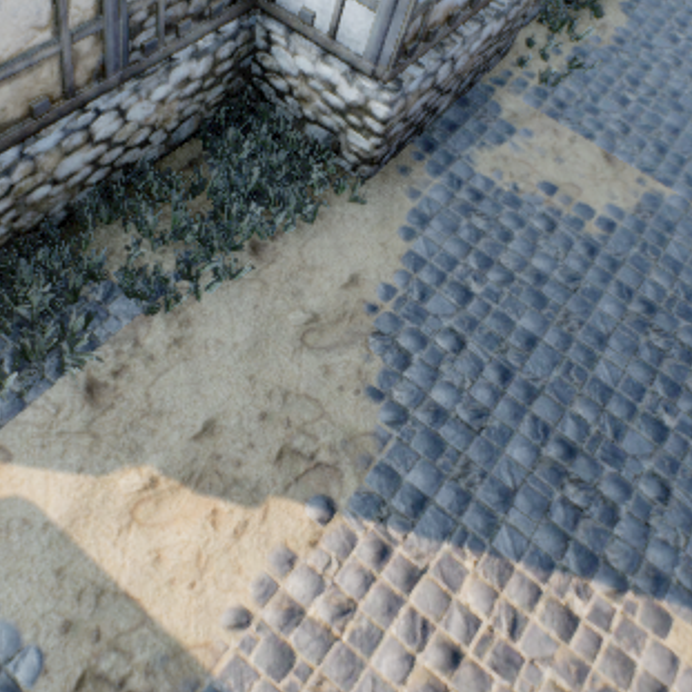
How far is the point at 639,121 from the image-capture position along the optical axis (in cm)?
894

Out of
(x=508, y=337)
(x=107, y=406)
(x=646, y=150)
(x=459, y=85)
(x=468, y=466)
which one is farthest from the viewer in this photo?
(x=646, y=150)

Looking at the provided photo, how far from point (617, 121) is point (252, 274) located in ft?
17.3

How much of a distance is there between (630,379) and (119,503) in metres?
4.58

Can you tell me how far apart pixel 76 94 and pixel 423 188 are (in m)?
3.60

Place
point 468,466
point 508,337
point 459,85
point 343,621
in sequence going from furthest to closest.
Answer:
1. point 459,85
2. point 508,337
3. point 468,466
4. point 343,621

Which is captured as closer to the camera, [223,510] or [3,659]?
[3,659]

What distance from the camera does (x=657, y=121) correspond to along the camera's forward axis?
9.02 m

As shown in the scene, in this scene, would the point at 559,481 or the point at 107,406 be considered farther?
the point at 559,481

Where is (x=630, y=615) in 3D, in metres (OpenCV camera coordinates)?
(2.03, 1.93, 5.58)

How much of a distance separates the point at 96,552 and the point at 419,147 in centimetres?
525

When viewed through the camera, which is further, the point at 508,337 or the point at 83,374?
the point at 508,337

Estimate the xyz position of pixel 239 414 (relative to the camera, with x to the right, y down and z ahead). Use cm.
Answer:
(-86, 52, 560)

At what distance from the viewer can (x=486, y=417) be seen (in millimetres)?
6157

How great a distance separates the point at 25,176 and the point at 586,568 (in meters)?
5.21

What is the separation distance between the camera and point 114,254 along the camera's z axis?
19.9 ft

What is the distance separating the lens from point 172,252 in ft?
20.4

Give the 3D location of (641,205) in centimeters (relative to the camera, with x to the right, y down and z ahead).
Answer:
(321, -158, 809)

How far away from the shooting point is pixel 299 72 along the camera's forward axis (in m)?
6.78

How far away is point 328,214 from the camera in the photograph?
6916 mm

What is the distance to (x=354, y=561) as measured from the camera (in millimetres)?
5249

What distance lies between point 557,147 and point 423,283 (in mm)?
2845

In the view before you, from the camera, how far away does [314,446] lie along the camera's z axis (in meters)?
5.63
